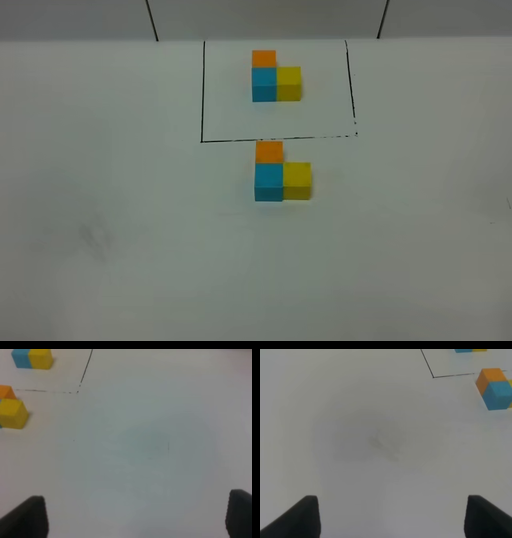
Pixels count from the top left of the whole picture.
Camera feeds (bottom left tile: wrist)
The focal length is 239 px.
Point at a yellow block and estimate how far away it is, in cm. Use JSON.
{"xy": [12, 414], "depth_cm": 45.6}
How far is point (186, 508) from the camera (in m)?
0.38
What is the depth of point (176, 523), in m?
0.37
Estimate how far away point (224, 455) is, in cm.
44.8
